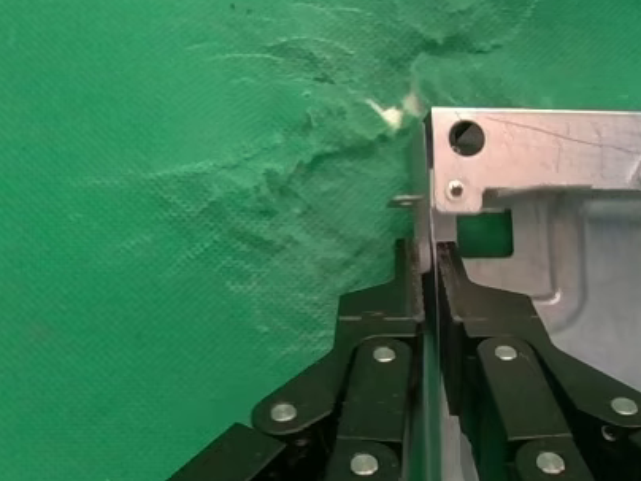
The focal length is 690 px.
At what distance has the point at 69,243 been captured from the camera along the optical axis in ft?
0.56

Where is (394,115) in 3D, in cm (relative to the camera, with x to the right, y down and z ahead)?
(1.9, -3.2, 17.7)

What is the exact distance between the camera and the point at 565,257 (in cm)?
16.0

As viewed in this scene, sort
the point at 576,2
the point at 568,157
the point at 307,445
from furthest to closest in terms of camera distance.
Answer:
1. the point at 576,2
2. the point at 568,157
3. the point at 307,445

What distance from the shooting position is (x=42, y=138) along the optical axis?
6.77 inches

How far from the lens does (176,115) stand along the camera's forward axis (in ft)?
0.57

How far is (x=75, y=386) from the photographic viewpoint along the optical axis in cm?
16.5

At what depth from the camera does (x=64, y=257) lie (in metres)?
0.17

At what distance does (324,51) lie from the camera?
17.8 centimetres

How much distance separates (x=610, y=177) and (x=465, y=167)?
33 millimetres

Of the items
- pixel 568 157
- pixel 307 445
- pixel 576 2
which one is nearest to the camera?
pixel 307 445

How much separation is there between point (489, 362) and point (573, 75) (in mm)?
105

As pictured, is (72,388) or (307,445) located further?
(72,388)

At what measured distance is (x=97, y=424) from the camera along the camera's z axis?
164mm

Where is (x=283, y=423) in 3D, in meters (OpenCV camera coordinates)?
(-0.005, 0.026, 0.098)

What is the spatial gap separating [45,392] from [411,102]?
0.11m

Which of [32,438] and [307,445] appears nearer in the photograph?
[307,445]

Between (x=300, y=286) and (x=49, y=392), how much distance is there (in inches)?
2.45

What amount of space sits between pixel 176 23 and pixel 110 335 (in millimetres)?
78

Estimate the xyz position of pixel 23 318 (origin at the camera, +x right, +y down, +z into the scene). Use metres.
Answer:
(-0.068, 0.018, 0.166)

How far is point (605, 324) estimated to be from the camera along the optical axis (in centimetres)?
15.8
